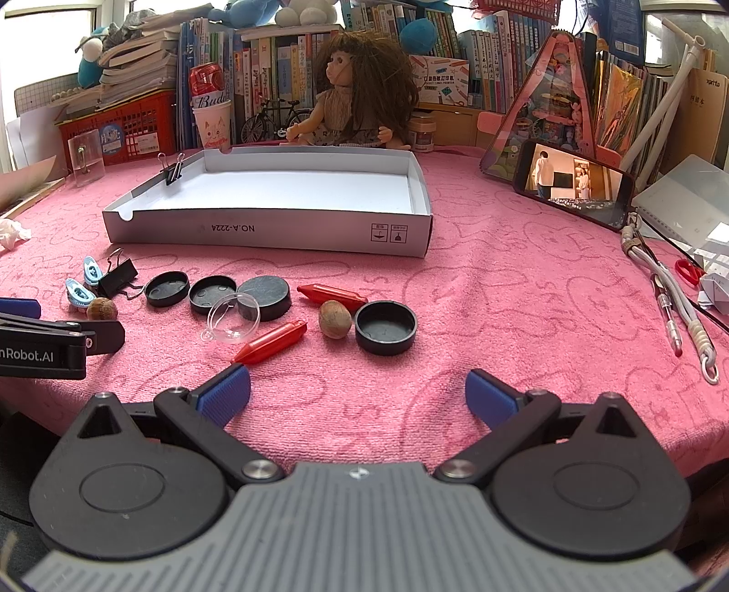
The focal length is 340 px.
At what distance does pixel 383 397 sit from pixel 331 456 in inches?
1.51

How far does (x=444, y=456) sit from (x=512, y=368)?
67 millimetres

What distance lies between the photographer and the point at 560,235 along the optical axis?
0.312 metres

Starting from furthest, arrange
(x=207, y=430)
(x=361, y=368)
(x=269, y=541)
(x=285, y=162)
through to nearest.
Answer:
(x=285, y=162)
(x=361, y=368)
(x=207, y=430)
(x=269, y=541)

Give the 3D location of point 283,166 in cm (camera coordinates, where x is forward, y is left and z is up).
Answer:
(43.4, 10.4, 16.9)

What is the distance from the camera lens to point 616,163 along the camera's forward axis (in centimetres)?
35.7

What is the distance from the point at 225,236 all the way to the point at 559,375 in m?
0.252

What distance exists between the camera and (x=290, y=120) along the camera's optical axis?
1.997ft

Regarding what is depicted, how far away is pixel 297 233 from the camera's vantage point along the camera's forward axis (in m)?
0.249

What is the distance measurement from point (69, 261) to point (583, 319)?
447 millimetres

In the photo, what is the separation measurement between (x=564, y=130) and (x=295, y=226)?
400mm

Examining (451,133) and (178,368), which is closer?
(178,368)

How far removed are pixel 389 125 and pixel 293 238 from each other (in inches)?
13.87

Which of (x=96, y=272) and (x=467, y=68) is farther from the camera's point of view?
(x=467, y=68)

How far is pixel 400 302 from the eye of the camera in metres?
0.211

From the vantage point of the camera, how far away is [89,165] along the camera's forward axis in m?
0.467

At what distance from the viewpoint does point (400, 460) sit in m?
0.125

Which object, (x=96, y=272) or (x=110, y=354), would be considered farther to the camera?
(x=96, y=272)

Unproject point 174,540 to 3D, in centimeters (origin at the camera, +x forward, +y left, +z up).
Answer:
(3.4, 2.7, -3.7)

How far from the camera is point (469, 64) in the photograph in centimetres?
52.9

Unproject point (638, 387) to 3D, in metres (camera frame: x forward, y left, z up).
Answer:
(0.145, -0.165, -0.057)

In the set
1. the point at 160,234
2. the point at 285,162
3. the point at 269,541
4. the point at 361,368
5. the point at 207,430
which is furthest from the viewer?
the point at 285,162

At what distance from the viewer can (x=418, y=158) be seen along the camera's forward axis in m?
0.526
